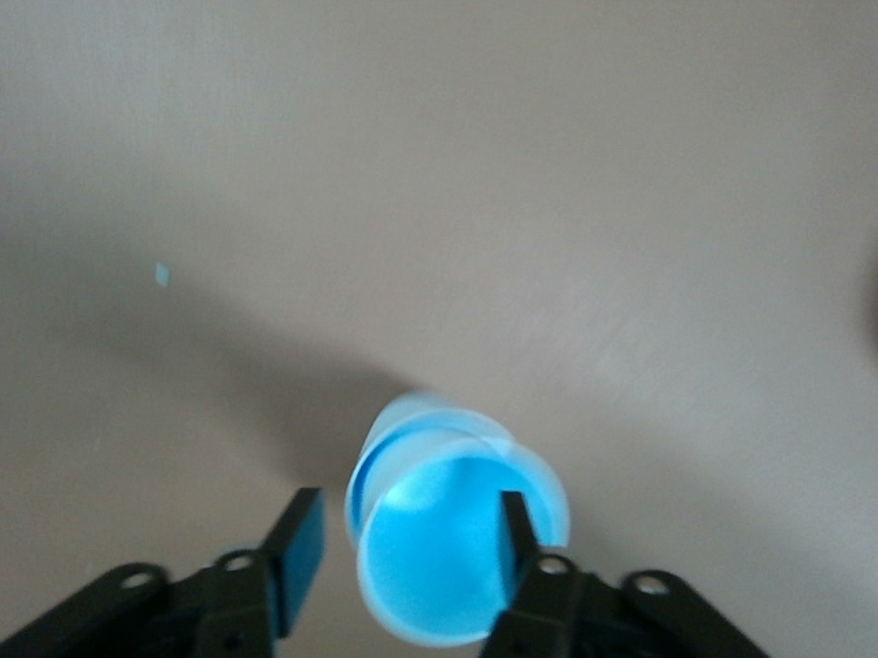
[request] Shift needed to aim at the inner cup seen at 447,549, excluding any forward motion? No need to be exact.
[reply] 1 centimeter right / 4 centimeters down
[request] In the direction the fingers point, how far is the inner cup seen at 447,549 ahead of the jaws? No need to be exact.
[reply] 7 centimeters
